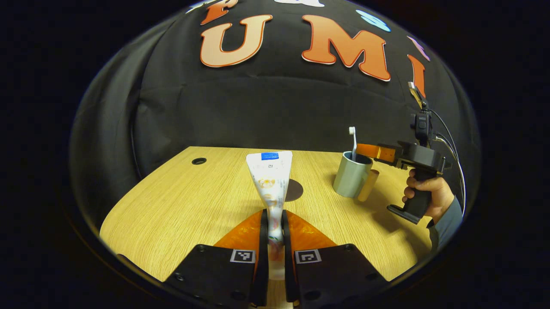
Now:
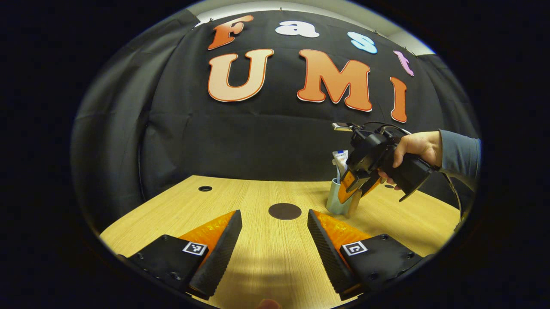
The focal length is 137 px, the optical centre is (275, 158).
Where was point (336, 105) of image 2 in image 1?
[349, 69]
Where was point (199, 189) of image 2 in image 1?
[193, 161]
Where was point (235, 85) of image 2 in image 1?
[229, 50]
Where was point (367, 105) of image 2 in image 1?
[385, 74]
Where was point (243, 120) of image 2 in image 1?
[240, 84]
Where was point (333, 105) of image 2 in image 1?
[346, 69]
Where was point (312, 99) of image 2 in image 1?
[320, 60]
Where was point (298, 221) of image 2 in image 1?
[298, 204]
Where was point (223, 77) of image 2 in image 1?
[216, 44]
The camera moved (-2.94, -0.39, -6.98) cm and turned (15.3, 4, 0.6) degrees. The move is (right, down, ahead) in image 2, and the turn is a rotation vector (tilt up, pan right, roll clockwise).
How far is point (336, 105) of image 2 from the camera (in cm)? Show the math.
Match in image 1: (349, 69)
Lens distortion: too large to triangulate
Depth by eye ≈ 54.9 cm
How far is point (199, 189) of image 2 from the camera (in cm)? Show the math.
Match in image 1: (193, 161)
Lens distortion: too large to triangulate
Depth by eye ≈ 46.6 cm
